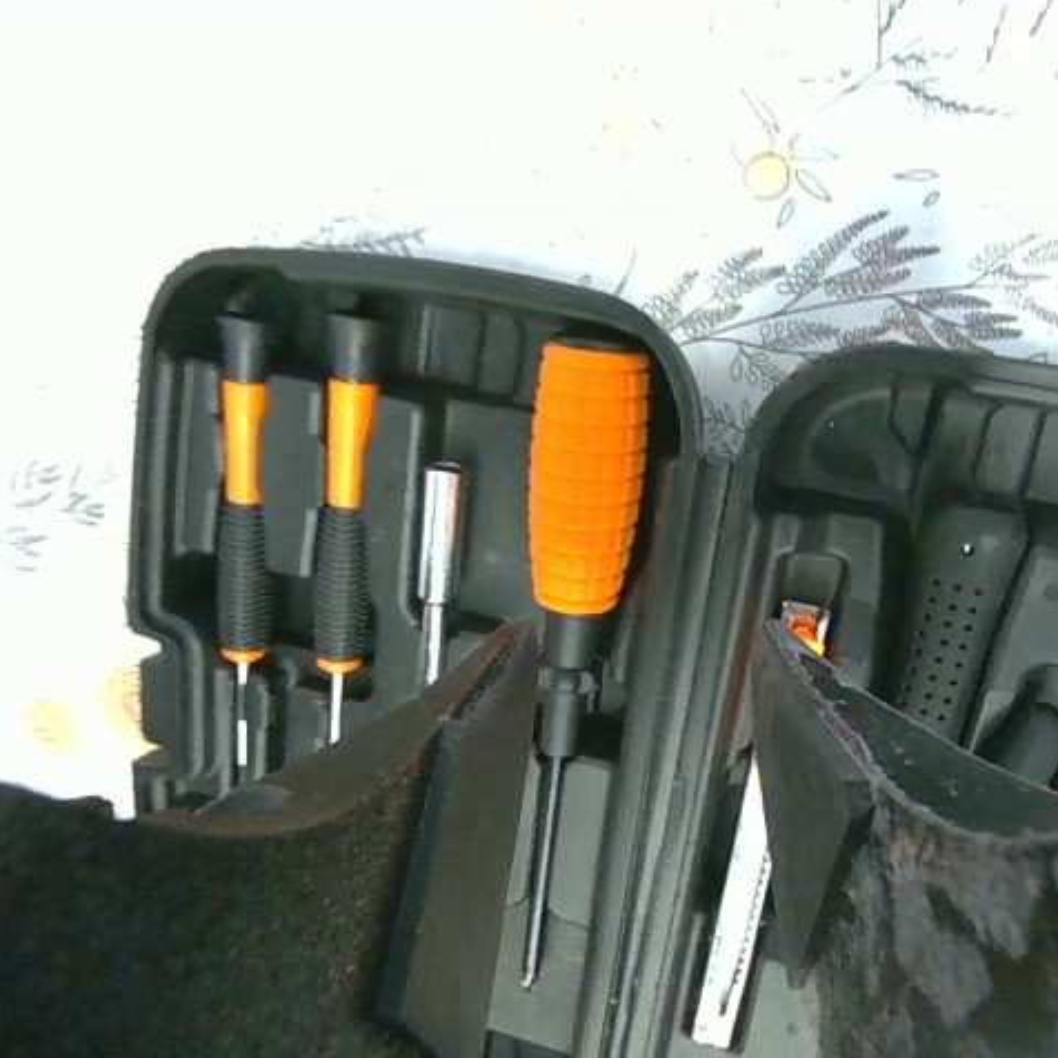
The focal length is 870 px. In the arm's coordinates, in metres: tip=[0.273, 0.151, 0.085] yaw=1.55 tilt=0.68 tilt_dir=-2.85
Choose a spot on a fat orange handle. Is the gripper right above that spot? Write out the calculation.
Fat orange handle: pixel (590, 403)
Spot straight below the gripper: (694, 571)
Error right in the picture ≈ -0.023 m
Error up in the picture ≈ 0.038 m
Picture right, in the arm's axes = (cos(yaw), sin(yaw)) = (cos(1.55), sin(1.55)) = (0.021, 1.000)
Picture up, in the arm's axes = (-sin(yaw), cos(yaw)) = (-1.000, 0.021)
Move = error right × picture right + error up × picture up = -0.023 × (0.021, 1.000) + 0.038 × (-1.000, 0.021) = (-0.038, -0.022) m
New position = tip + move = (0.273, 0.151) + (-0.038, -0.022) = (0.235, 0.129) m
Distance to move = √((-0.038)² + (-0.022)²) = 0.044 m
Lined up (within 0.02 m)? 0.044 ≥ 0.02, so no
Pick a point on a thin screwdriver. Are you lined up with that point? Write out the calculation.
Thin screwdriver: pixel (245, 585)
Spot straight below the gripper: (694, 571)
Error right in the picture ≈ -0.123 m
Error up in the picture ≈ -0.014 m
Picture right, in the arm's axes = (cos(yaw), sin(yaw)) = (cos(1.55), sin(1.55)) = (0.021, 1.000)
Picture up, in the arm's axes = (-sin(yaw), cos(yaw)) = (-1.000, 0.021)
Move = error right × picture right + error up × picture up = -0.123 × (0.021, 1.000) + (-0.014) × (-1.000, 0.021) = (0.011, -0.123) m
New position = tip + move = (0.273, 0.151) + (0.011, -0.123) = (0.284, 0.028) m
Distance to move = √(0.011² + (-0.123)²) = 0.123 m
Lined up (within 0.02 m)? 0.123 ≥ 0.02, so no
